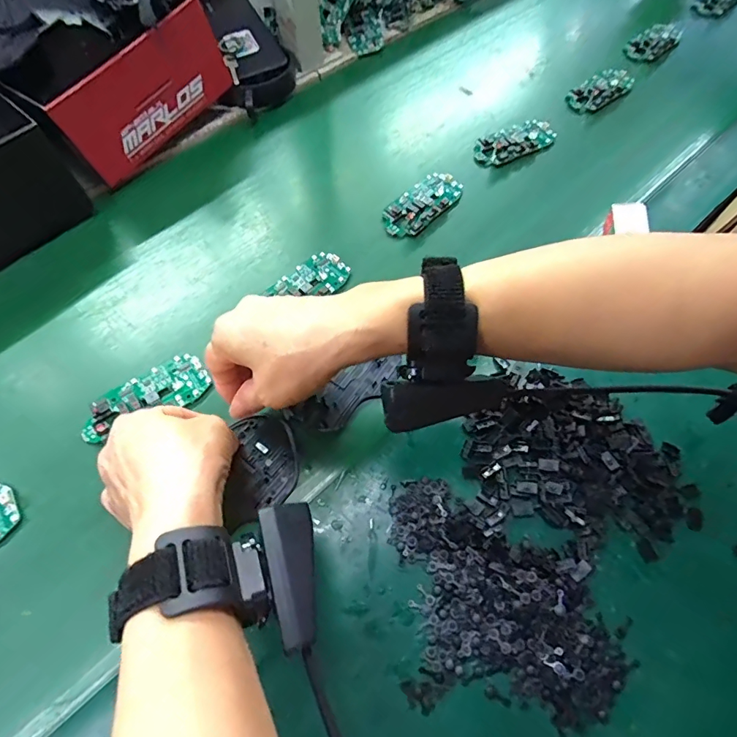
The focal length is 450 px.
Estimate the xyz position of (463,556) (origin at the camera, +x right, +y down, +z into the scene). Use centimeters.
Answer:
(6.2, 12.2, 29.3)

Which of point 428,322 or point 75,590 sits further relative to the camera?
point 75,590

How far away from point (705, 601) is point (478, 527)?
0.15 m

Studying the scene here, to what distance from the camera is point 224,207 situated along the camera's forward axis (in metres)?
0.47

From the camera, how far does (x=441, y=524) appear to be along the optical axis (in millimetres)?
300

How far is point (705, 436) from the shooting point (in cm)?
33.0

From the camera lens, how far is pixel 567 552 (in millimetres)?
296

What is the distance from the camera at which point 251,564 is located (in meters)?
0.22

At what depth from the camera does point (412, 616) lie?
0.922 feet

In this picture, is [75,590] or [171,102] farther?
[171,102]

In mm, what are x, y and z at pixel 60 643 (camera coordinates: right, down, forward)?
(-193, 172, 283)

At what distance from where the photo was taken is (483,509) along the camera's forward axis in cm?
30.8

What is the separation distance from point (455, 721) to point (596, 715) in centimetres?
8.1

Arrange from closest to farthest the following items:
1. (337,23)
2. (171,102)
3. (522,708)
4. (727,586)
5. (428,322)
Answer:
(428,322), (522,708), (727,586), (171,102), (337,23)

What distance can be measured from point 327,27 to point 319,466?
1.917 feet

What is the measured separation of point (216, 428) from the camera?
0.26 metres

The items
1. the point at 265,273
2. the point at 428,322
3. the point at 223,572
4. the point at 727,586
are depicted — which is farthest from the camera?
the point at 265,273

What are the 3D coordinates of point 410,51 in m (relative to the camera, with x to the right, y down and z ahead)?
(0.056, -0.424, 0.604)

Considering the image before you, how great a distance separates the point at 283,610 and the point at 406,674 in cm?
10.5

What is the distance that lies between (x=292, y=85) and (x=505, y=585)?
58.1cm

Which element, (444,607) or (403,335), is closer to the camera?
(403,335)

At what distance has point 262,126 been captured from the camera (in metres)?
0.53

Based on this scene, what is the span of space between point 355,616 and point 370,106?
1.824 feet
